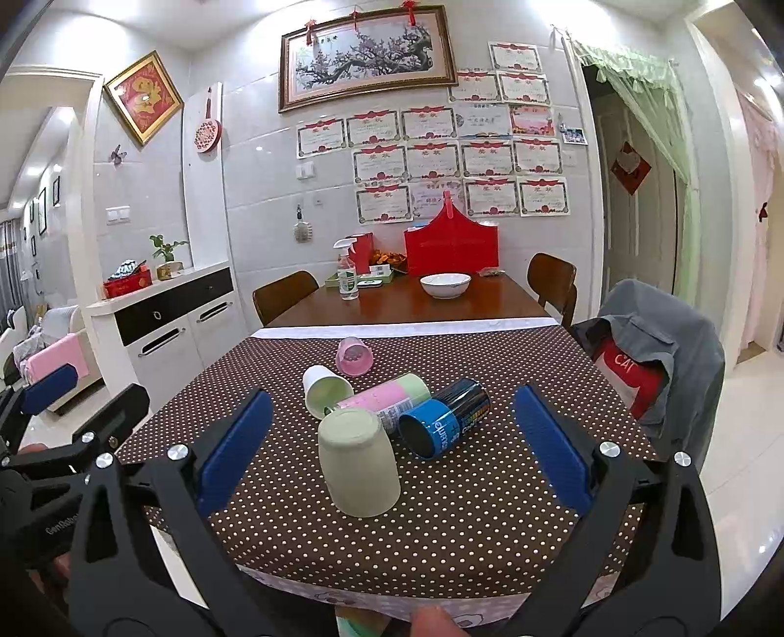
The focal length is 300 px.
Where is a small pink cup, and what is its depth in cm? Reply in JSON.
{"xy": [355, 356], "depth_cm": 55.1}
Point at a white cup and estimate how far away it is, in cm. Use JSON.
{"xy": [355, 448], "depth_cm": 23.9}
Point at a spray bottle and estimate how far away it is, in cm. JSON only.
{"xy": [347, 268], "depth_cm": 107.5}
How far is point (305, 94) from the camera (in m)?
1.331
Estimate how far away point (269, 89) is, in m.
1.345
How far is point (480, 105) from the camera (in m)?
1.256
